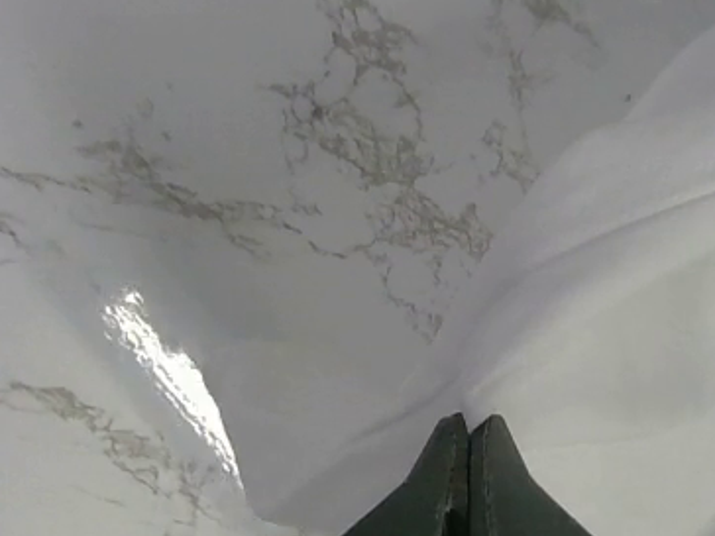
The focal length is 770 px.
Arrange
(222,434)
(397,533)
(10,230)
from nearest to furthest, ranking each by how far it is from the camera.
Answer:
(397,533)
(10,230)
(222,434)

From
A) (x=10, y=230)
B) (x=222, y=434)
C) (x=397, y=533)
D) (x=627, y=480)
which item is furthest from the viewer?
(x=627, y=480)

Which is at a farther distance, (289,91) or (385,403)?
(385,403)

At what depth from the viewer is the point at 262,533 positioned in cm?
35.0

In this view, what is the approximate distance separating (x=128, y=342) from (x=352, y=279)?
0.095 meters

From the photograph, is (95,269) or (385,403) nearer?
(95,269)

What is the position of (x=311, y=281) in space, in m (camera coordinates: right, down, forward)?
(-0.019, 0.006, 0.338)

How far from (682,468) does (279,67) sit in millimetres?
290

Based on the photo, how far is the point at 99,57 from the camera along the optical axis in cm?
31.1

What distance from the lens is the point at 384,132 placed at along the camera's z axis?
33.5 cm

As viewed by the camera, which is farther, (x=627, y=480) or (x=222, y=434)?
(x=627, y=480)

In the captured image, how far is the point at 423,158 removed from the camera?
1.116 ft

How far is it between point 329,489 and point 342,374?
0.182ft

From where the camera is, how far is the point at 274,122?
0.326m

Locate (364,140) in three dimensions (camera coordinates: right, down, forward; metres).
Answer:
(0.004, -0.053, 0.334)

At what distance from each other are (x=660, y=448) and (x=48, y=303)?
302 mm

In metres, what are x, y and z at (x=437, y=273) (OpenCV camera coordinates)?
(0.036, 0.003, 0.349)

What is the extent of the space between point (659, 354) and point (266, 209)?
208 millimetres

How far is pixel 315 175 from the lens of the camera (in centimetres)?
33.2

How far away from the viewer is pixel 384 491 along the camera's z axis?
35.9 centimetres

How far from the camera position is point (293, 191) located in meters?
0.331

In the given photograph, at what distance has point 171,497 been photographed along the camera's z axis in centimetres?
33.9
